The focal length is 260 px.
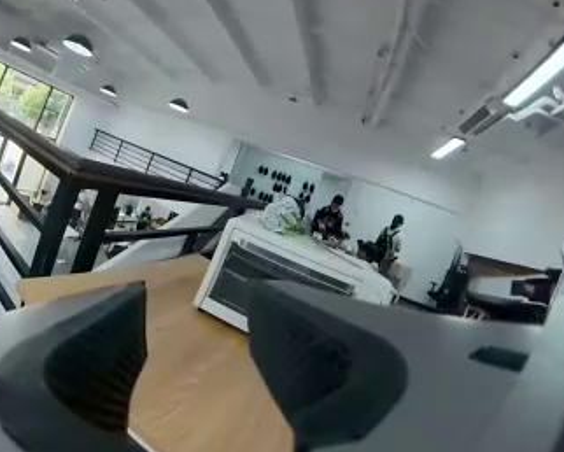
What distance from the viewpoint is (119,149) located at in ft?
18.640

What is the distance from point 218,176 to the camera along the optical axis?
20.016 ft

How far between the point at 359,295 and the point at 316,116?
6.007 metres

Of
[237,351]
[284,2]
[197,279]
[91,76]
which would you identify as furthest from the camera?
[91,76]

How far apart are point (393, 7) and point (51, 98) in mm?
7616

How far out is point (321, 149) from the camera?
19.963ft

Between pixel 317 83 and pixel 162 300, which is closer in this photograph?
pixel 162 300

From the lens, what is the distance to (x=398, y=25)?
2.434 m

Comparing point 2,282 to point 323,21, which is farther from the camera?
point 323,21

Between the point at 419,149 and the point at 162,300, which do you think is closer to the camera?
the point at 162,300

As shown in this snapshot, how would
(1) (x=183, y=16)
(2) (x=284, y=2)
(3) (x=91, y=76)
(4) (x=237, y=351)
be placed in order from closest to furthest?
(4) (x=237, y=351) → (2) (x=284, y=2) → (1) (x=183, y=16) → (3) (x=91, y=76)

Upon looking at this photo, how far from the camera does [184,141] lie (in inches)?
235.57

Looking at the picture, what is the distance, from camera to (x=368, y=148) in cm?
602.0

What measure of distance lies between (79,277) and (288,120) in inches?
240.97

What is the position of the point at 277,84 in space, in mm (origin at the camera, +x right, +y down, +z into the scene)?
(44, -3333, 5840)

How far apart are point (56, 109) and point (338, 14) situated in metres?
6.881

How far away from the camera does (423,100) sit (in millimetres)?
4355

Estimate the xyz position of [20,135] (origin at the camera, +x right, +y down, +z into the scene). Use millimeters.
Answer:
(-879, -259, 572)

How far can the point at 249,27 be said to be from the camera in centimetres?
380.6

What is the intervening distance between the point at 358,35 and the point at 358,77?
123.4cm

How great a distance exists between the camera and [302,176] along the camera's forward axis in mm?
6517

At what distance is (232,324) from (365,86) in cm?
525.7

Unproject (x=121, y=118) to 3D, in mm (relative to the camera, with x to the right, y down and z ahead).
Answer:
(-4162, -2736, 5652)
